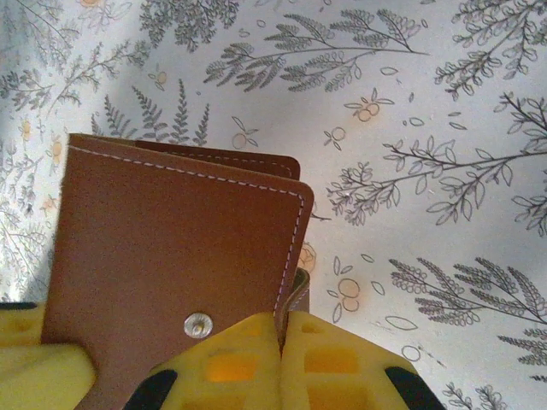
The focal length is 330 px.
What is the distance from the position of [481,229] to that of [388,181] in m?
0.036

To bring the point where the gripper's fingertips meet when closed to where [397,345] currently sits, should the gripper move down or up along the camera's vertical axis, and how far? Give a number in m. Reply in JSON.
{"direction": "down", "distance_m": 0.018}

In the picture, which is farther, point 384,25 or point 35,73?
point 35,73

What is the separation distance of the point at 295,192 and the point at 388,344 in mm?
79

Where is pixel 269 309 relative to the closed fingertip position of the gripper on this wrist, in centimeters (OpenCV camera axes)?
(-0.3, -0.5, 0.4)

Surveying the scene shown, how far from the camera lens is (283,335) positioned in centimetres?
7.7

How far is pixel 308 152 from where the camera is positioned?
14.7cm

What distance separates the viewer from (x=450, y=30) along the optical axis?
0.391 ft

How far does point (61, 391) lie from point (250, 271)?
0.070 metres

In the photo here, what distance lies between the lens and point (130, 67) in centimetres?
21.5

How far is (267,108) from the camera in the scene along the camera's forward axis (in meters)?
0.159

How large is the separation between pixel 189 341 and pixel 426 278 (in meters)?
0.086

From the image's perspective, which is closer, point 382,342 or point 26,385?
point 26,385

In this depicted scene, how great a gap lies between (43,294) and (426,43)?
31.4 centimetres

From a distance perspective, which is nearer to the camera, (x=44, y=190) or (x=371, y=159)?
(x=371, y=159)

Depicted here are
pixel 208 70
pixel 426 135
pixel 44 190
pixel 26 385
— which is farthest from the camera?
pixel 44 190

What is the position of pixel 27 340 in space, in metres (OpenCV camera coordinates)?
(-0.082, 0.045, 0.109)

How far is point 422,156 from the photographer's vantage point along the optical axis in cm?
12.3

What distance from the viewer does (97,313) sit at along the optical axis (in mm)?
104

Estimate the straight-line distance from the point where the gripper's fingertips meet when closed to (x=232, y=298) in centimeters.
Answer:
1.7

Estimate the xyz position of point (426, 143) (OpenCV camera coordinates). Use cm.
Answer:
(5.5, -2.3, 12.3)

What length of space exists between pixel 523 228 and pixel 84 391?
15.1 cm

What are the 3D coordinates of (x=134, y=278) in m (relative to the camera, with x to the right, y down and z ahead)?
(-0.043, 0.022, 0.100)

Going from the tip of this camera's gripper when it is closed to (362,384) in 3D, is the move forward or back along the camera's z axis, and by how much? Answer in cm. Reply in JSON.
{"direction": "back", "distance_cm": 3.4}

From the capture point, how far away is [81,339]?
0.106 meters

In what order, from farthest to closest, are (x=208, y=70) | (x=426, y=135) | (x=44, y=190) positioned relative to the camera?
(x=44, y=190) → (x=208, y=70) → (x=426, y=135)

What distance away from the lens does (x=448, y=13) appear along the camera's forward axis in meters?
0.120
